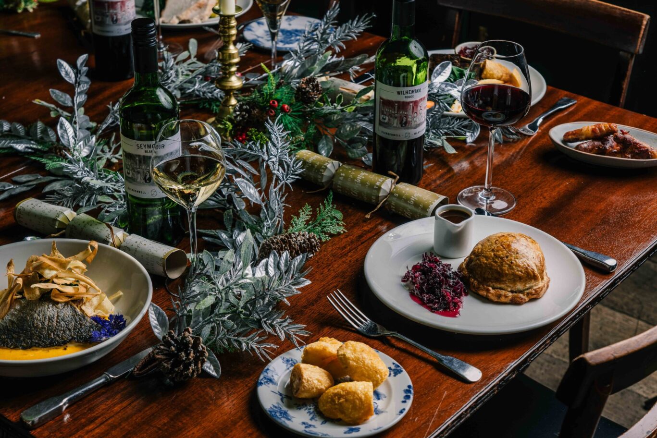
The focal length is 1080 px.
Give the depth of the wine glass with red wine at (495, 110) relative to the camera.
140 centimeters.
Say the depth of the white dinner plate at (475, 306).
123 centimeters.
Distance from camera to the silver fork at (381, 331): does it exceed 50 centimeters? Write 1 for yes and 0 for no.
1
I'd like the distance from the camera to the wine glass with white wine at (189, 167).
123 centimeters.
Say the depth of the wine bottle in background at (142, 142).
127 centimeters.
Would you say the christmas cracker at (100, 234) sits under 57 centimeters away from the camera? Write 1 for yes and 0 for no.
0
